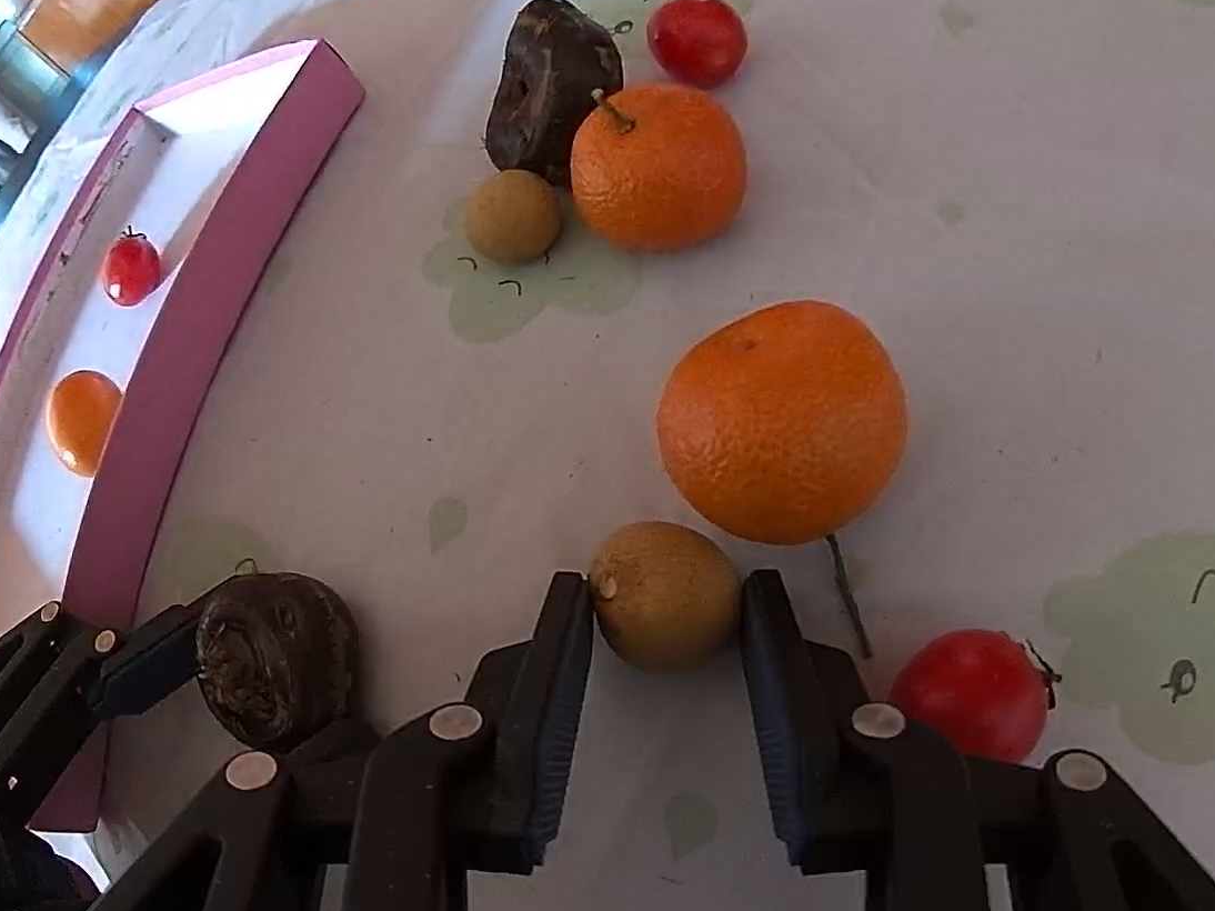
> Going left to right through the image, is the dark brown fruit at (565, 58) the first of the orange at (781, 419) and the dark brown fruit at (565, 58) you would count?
yes
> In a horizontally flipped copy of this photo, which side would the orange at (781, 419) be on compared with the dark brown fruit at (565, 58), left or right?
left
